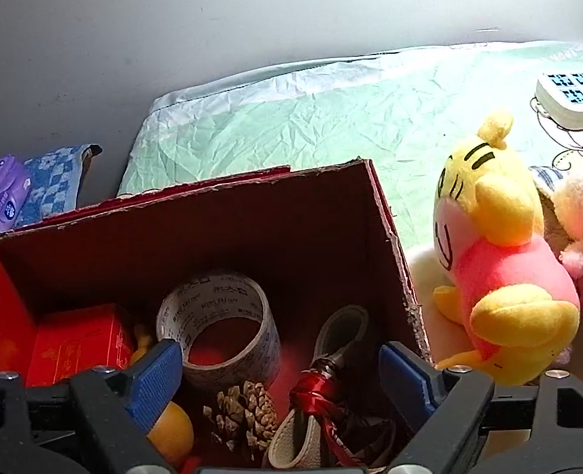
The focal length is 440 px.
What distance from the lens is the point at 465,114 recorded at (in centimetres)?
51.2

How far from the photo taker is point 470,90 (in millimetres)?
542

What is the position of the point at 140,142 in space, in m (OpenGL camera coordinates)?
(-0.207, 0.130, -0.580)

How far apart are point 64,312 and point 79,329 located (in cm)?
2.8

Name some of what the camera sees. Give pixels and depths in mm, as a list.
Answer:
- crumpled sheet [311, 119]: 551 mm

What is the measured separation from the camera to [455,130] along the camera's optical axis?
496 mm

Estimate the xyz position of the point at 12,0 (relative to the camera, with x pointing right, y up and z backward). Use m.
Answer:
(-0.426, 0.364, -0.516)

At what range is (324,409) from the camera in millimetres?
260

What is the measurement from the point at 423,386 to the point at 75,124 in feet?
2.485

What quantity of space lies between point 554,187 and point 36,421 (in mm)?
359

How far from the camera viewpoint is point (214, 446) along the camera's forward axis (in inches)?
11.44

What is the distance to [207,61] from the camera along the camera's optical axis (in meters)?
0.636

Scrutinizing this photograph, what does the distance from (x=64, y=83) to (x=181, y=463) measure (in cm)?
62.2

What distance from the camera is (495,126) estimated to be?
0.887 ft

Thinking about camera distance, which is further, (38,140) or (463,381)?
(38,140)

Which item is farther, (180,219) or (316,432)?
(180,219)

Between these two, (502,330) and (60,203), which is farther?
(60,203)

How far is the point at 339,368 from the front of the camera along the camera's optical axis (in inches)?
10.95
